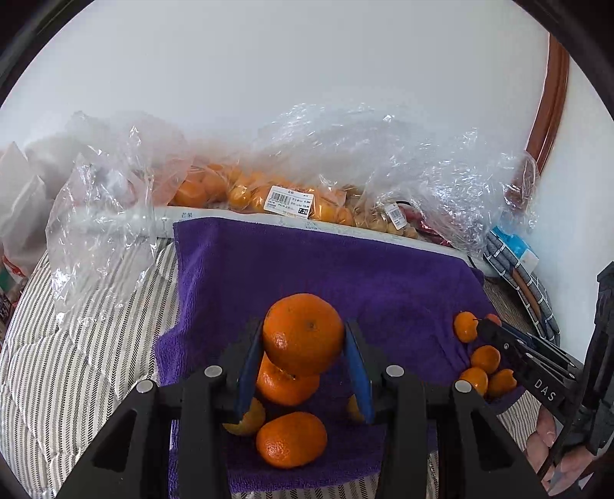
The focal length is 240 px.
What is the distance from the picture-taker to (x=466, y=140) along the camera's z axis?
246 mm

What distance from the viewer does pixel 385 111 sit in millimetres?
297

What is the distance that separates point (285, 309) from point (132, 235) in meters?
0.185

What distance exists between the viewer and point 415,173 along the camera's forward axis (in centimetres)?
32.3

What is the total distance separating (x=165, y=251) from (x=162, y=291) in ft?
0.177

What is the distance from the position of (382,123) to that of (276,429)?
1.288ft

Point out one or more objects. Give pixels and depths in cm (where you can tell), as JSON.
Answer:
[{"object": "purple towel", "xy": [307, 264], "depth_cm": 22.8}, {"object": "small yellowish fruit", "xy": [245, 420]}]

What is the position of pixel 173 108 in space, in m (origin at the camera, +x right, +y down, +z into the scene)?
(-0.190, -0.230, 0.248)

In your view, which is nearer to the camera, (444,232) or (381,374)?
(381,374)

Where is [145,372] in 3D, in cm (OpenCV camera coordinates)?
(-11.3, 7.6, 12.9)

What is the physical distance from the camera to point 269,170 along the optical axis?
0.996 ft

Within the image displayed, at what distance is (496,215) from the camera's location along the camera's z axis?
0.271 meters

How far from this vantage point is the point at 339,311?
0.679 feet

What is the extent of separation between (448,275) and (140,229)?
36.1 centimetres

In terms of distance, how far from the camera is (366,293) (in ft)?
0.760

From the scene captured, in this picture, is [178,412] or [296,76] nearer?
[178,412]

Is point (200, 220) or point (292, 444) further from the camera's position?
point (200, 220)

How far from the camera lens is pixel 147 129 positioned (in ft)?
0.493
